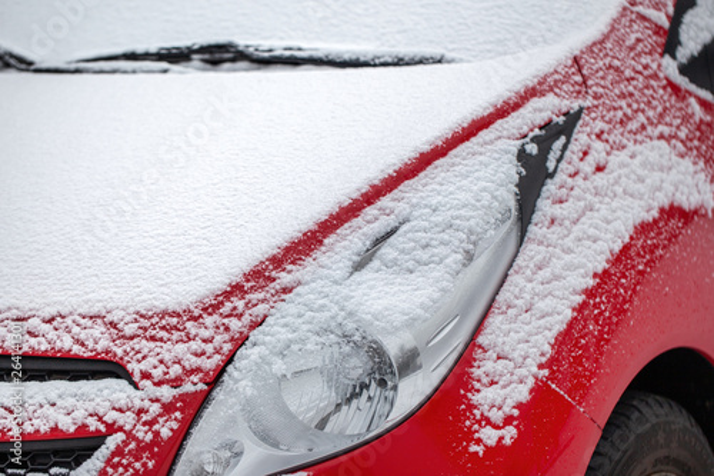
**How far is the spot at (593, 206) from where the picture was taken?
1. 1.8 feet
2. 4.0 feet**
2

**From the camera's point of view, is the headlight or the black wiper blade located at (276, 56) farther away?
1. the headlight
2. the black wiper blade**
2

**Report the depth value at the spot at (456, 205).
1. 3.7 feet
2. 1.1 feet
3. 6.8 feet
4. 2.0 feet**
1

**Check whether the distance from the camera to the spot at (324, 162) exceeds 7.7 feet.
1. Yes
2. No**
2

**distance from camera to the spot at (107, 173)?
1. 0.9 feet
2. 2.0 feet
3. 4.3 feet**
3

